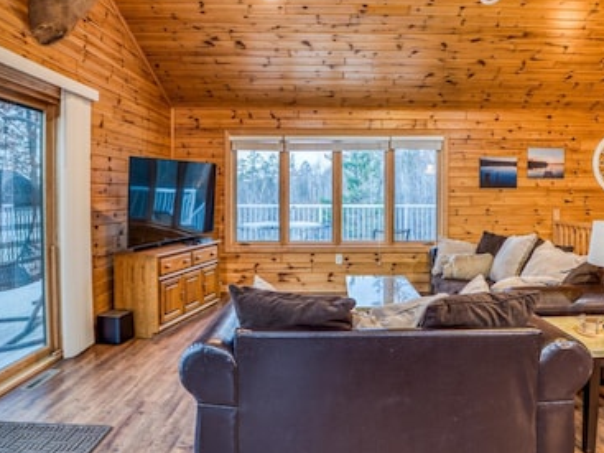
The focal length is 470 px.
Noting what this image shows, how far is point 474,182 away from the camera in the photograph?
595 cm

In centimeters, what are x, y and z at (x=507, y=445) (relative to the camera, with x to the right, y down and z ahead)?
(91, 96, 209)

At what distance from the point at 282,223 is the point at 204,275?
1267 millimetres

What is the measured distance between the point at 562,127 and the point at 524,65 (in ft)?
4.36

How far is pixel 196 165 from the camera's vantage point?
5.30 metres

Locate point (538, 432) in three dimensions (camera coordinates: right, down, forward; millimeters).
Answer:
(1057, 908, 2090)

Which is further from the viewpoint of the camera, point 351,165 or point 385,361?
point 351,165

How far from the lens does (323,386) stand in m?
2.08

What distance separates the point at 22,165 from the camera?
12.0ft

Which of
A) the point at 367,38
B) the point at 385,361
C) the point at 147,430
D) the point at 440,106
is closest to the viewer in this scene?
the point at 385,361

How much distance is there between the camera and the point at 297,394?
2.09 meters

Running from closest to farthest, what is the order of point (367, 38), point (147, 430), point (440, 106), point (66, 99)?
point (147, 430) → point (66, 99) → point (367, 38) → point (440, 106)

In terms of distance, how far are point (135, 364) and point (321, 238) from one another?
297 cm

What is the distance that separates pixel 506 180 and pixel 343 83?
2462 millimetres

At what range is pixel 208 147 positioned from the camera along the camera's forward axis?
6.16 meters

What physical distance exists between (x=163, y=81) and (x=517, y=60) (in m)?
4.02

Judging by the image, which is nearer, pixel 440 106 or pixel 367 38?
pixel 367 38

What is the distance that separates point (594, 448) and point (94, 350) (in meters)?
3.77

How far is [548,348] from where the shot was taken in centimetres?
204

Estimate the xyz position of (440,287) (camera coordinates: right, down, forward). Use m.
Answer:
(1.40, 0.60, 4.71)

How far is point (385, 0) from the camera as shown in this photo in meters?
4.18

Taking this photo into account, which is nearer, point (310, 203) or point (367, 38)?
point (367, 38)

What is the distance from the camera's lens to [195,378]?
6.91 ft
